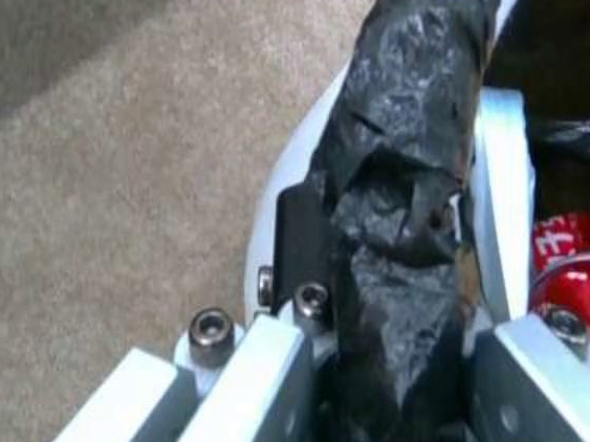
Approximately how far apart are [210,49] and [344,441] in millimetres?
471

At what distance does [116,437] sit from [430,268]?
5.6cm

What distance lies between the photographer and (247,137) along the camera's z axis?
50.7 cm

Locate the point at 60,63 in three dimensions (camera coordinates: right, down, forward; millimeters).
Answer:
(-219, -111, 474)

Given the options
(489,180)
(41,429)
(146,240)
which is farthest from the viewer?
(146,240)

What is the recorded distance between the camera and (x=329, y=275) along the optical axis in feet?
0.321

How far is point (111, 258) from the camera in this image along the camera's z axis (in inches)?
17.32

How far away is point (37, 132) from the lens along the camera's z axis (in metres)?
0.450

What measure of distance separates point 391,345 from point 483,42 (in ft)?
0.190

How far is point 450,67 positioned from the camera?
0.105m

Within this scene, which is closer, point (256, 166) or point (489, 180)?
point (489, 180)

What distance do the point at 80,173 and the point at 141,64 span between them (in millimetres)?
103

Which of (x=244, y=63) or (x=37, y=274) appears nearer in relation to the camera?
(x=37, y=274)

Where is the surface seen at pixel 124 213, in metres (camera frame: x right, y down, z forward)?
(-0.150, -0.006, 0.454)

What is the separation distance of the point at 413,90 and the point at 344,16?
50.7 cm

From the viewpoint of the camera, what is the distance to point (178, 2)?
20.77 inches

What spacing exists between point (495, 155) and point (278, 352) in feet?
0.372

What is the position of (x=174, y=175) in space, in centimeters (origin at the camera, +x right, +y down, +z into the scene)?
(-11.1, -3.2, 47.7)

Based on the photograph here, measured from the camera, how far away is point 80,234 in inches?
17.22

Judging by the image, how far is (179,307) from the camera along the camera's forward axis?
1.459 feet

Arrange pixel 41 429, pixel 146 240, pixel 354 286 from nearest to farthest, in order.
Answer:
pixel 354 286
pixel 41 429
pixel 146 240

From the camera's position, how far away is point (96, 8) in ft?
1.640
